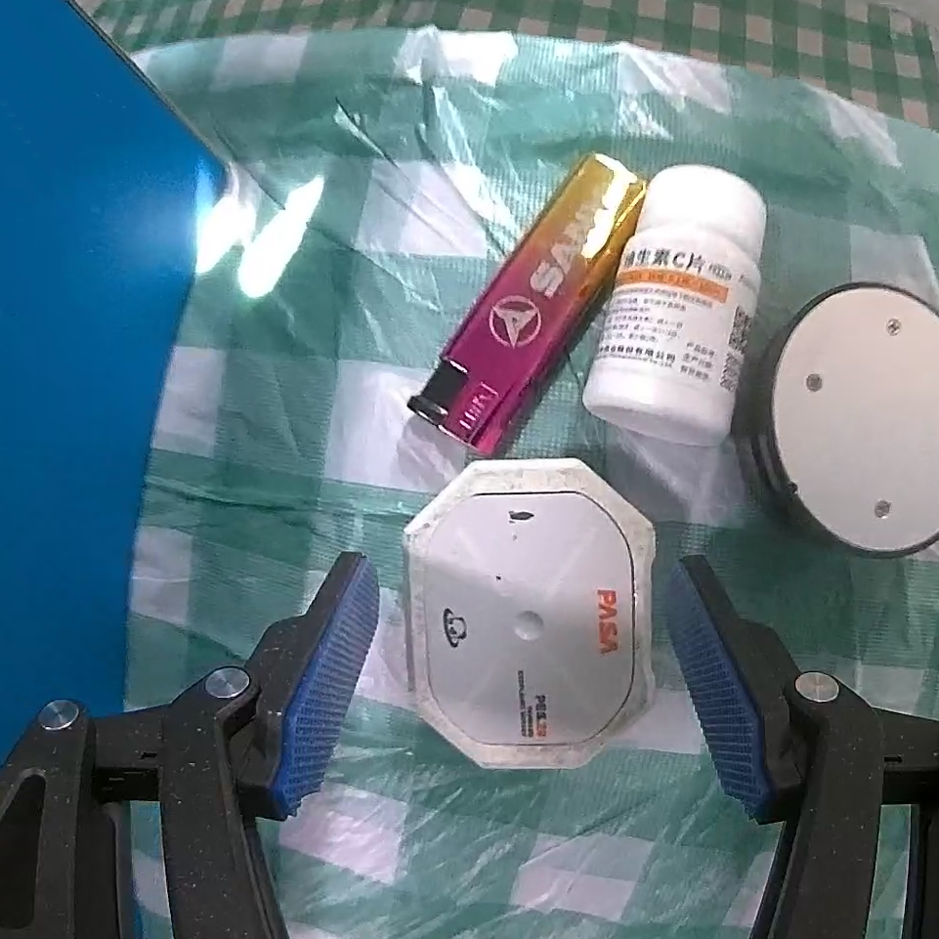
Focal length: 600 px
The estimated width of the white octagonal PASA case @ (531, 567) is 5.0 centimetres.
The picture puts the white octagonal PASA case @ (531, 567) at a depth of 11.7 centimetres.
